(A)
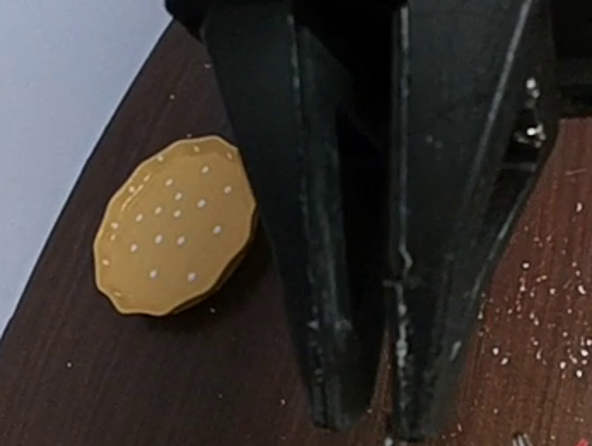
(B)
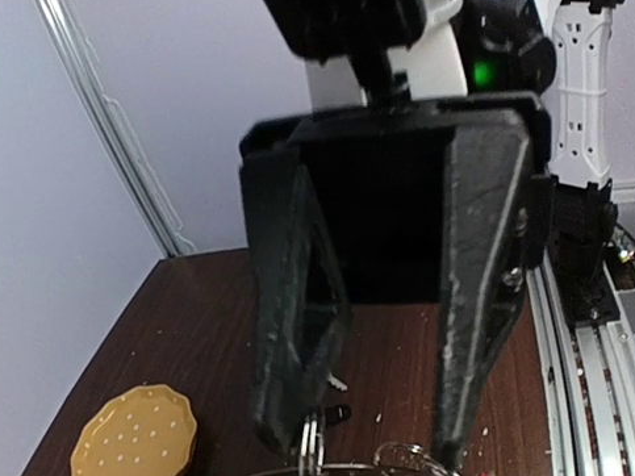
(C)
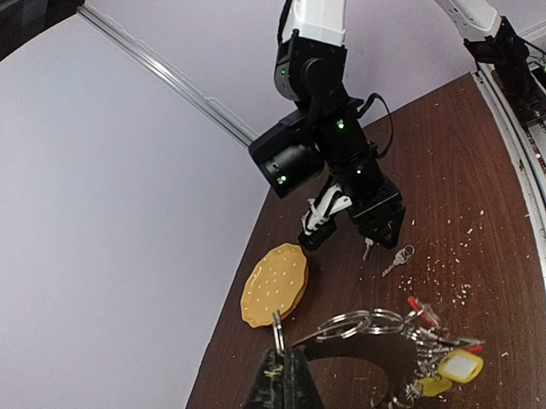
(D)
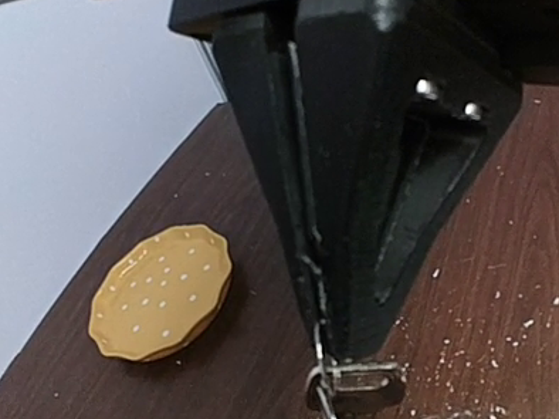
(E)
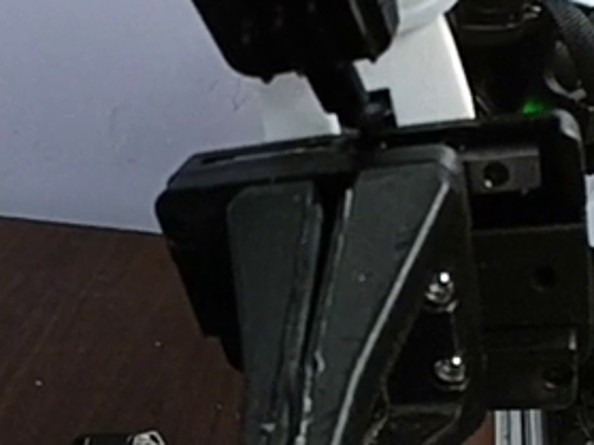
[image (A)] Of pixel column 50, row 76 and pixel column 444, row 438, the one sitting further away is pixel column 50, row 76.
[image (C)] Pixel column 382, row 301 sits 38.6 cm from the camera.
